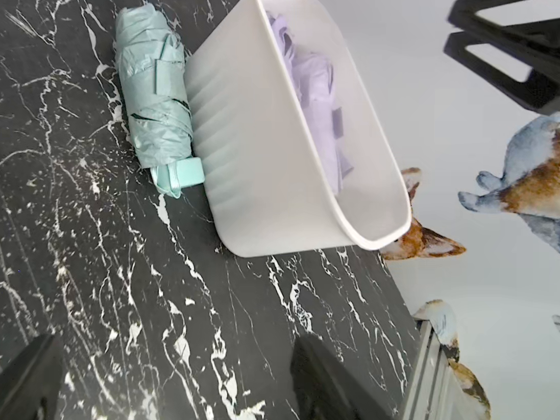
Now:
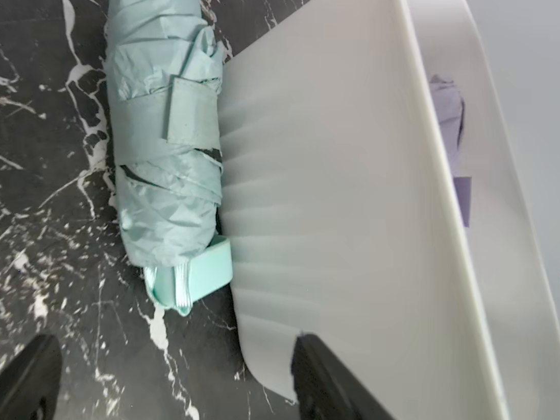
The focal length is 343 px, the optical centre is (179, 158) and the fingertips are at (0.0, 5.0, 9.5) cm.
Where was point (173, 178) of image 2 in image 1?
[162, 115]
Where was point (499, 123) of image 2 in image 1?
[355, 74]
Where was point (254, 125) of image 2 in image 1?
[205, 89]
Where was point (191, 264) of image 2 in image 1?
[177, 163]
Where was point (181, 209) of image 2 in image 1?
[168, 132]
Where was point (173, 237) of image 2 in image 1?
[165, 147]
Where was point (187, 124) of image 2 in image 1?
[166, 84]
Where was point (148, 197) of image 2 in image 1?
[149, 127]
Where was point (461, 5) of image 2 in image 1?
[318, 9]
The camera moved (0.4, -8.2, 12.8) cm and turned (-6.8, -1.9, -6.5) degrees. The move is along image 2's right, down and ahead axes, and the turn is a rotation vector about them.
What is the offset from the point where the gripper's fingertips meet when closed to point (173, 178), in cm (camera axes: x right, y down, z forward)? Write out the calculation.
Same point in image 1: (162, 115)
Lens distortion: small
Without the rotation = (162, 115) rotated by (6.8, 1.9, 6.5) degrees = (181, 72)
Disparity in y = 72 - 178 = -106 px
Pixels from centre = 72 - 158 = -86 px
Depth = (focal length * move down - pixels from centre * move ahead) / disparity = (343 * (-8.2) - (-86) * 12.8) / (-106) = (-2812.6 - (-1100.8)) / (-106) = -1711.8 / (-106) = 16.1 cm
Right of the camera = (x - centre x) * depth / focal length = (173 - 179) * 16.1 / 343 = -0.3 cm
Down from the camera = (y - centre y) * depth / focal length = (178 - 158) * 16.1 / 343 = 0.9 cm
Offset = (right, down, depth) - fingertips = (-0.3, 0.9, 16.1) - (0.0, 5.0, 9.5) = (-0.3, -4.1, 6.6) cm
Would closing now pinch that exact spot? no
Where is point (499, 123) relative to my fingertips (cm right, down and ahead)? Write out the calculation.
Same point in image 1: (355, 74)
Lens distortion: small
Without the rotation = (355, 74) rotated by (6.8, 1.9, 6.5) degrees = (387, 50)
Disparity in x = 387 - 499 = -112 px
Pixels from centre = 387 - 179 = 208 px
Depth = (focal length * move right - pixels from centre * move ahead) / disparity = (343 * 0.4 - 208 * 12.8) / (-112) = (137.2 - 2662.4) / (-112) = -2525.2 / (-112) = 22.5 cm
Right of the camera = (x - centre x) * depth / focal length = (499 - 179) * 22.5 / 343 = 21.0 cm
Down from the camera = (y - centre y) * depth / focal length = (123 - 158) * 22.5 / 343 = -2.3 cm
Offset = (right, down, depth) - fingertips = (21.0, -2.3, 22.5) - (0.0, 5.0, 9.5) = (21.0, -7.3, 13.0) cm
Would closing now pinch that exact spot? no
